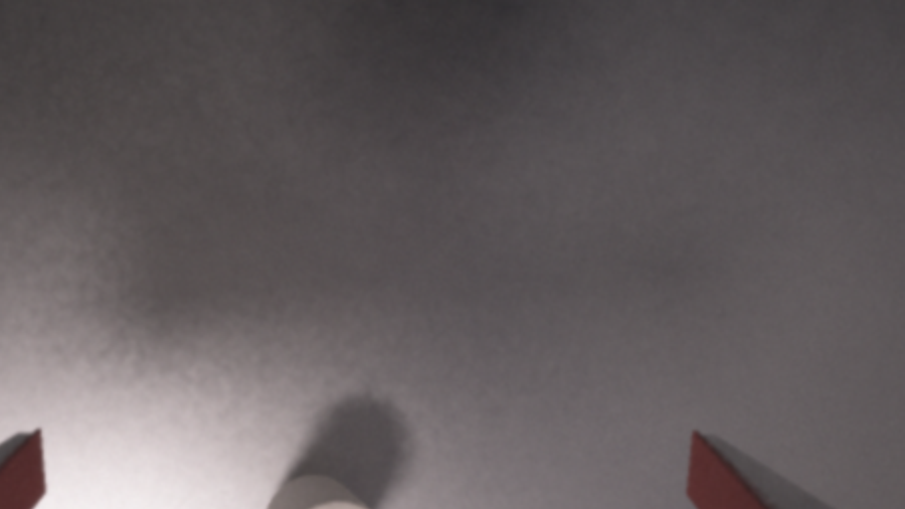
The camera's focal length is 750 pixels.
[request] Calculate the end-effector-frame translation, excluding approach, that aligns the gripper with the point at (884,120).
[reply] right by 7.9 in, up by 1.8 in
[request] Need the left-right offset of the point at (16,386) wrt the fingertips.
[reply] left by 4.0 in
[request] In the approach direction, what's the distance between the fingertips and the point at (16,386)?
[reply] approximately 3.5 in
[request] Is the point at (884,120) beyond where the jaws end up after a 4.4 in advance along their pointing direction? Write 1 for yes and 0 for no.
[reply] 1
